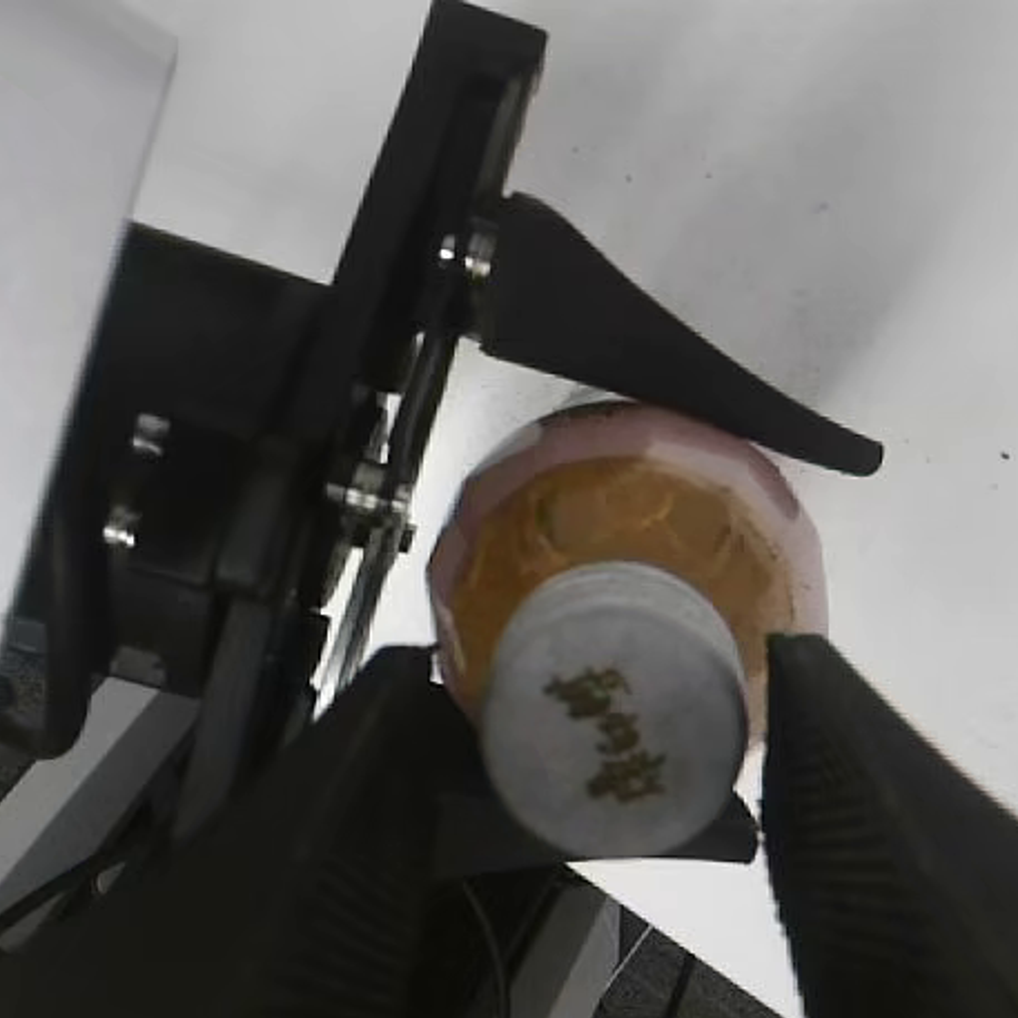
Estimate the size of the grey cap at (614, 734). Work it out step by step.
True size: about 3.1 cm
Edge pixels: (614, 562), (614, 856)
Size in the image = 856 - 562 = 294 px
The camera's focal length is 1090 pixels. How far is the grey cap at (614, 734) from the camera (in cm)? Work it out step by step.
Distance = focal length * true size / size in the image = 1090 * 3.1 / 294 = 11.5 cm
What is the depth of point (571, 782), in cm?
11.0
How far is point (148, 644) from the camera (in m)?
0.153
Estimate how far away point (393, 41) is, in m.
0.312
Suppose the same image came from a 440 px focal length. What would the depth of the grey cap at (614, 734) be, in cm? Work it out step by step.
Distance = focal length * true size / size in the image = 440 * 3.1 / 294 = 4.6 cm
